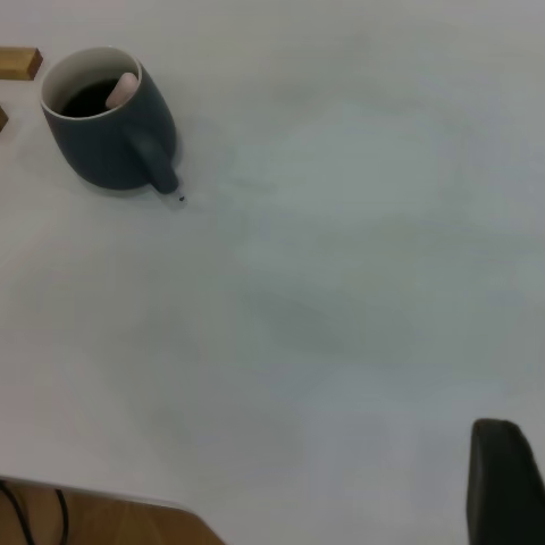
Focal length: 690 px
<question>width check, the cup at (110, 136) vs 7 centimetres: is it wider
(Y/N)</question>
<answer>Y</answer>
